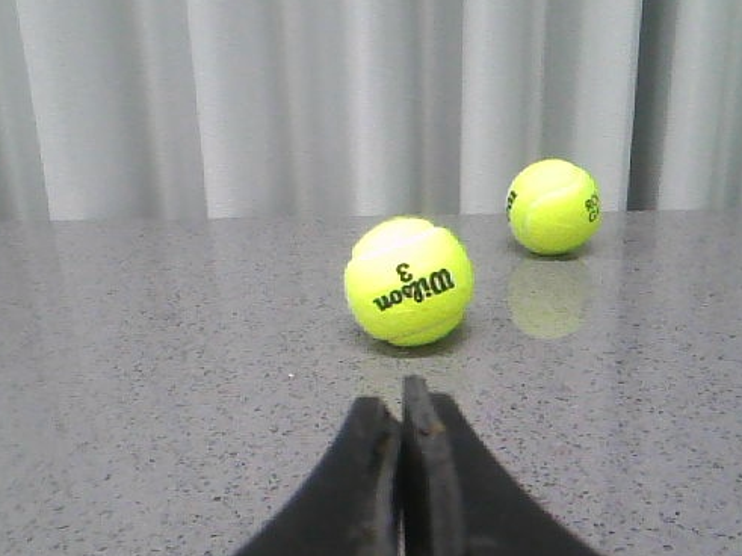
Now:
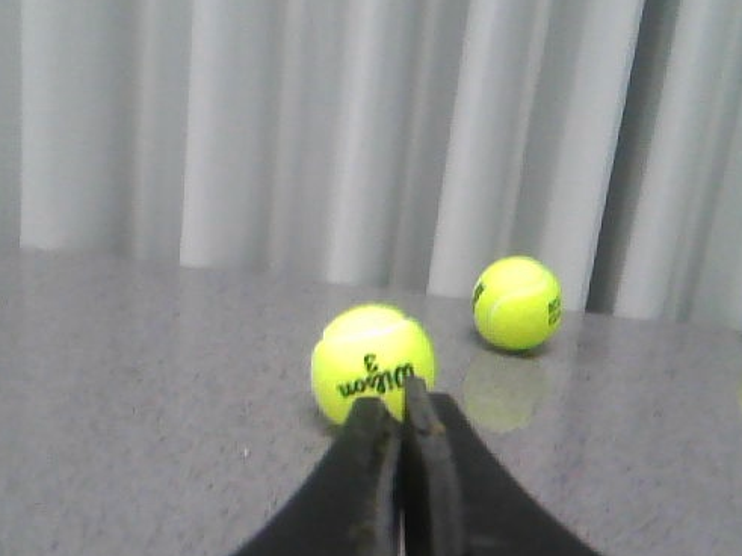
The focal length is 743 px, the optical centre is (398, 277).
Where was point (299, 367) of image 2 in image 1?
[337, 295]
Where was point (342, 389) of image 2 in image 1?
[379, 302]
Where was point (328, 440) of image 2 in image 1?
[373, 356]
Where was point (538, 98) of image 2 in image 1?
out of view
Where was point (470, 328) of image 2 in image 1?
[508, 239]
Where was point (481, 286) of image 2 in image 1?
[513, 192]
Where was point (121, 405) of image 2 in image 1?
[163, 348]
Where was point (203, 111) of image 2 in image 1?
[207, 56]
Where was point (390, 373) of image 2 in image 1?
[426, 280]
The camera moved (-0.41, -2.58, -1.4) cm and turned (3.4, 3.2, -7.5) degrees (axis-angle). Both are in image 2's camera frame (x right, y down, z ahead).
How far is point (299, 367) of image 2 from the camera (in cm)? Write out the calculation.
Same point in image 1: (337, 295)
Lens distortion: small
Without the rotation = (337, 295) rotated by (-3.4, -3.2, 7.5) degrees = (290, 328)
Parallax in y = 328 - 367 = -39 px
Pixels from centre = 328 - 277 = 51 px
Depth = (focal length * move down - pixels from centre * move ahead) / parallax = (743 * (-2.58) - 51 * (-1.4)) / (-39) = (-1916.94 - (-71.4)) / (-39) = -1845.54 / (-39) = 47.3 cm
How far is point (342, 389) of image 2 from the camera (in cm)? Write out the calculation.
Same point in image 1: (379, 302)
Lens distortion: small
Without the rotation = (379, 302) rotated by (-3.4, -3.2, 7.5) degrees = (331, 341)
Parallax in y = 341 - 389 = -48 px
Pixels from centre = 341 - 277 = 64 px
Depth = (focal length * move down - pixels from centre * move ahead) / parallax = (743 * (-2.58) - 64 * (-1.4)) / (-48) = (-1916.94 - (-89.6)) / (-48) = -1827.34 / (-48) = 38.1 cm
